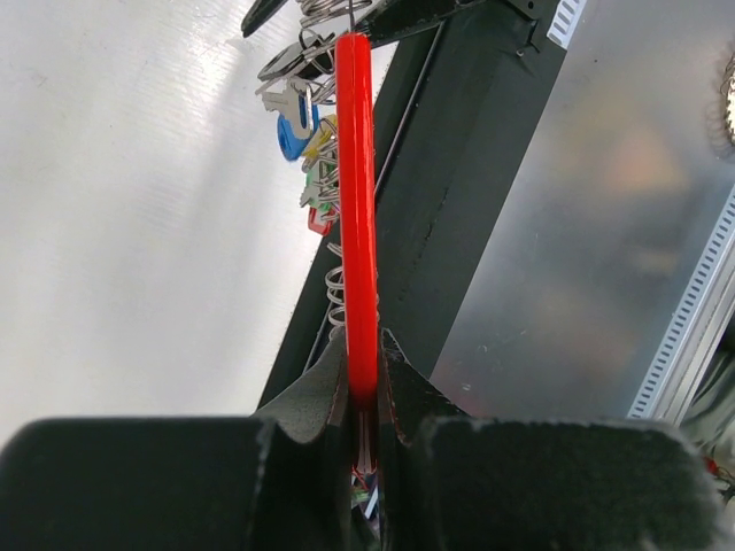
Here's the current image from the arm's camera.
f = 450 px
1. How far does the camera sit from the surface at column 47, row 216? Measure in centimetres. A rough figure will do.
The surface at column 47, row 216 sits about 32 centimeters away.
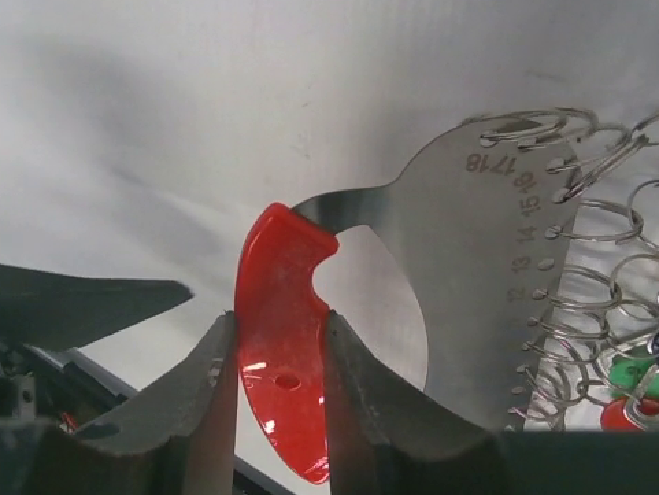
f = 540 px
2. How far does the camera sit from the surface at column 285, row 359? Measure in centimetres. A rough figure will do.
The surface at column 285, row 359 sits about 15 centimeters away.
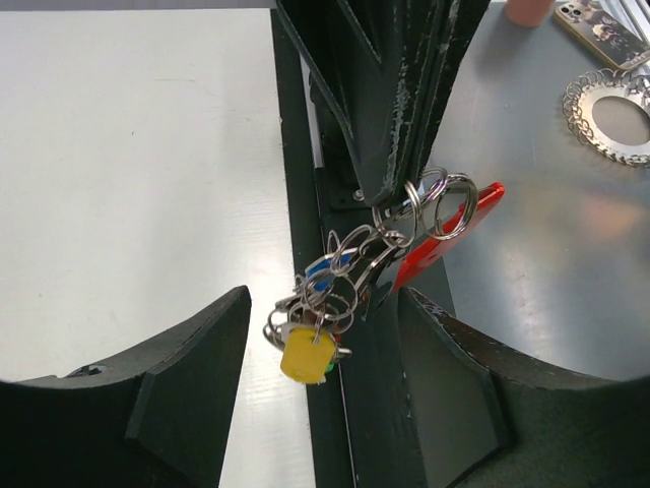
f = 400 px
3. How far does the camera sit from the surface at column 241, row 27? Measure in centimetres. A rough figure will do.
The surface at column 241, row 27 sits about 56 centimeters away.
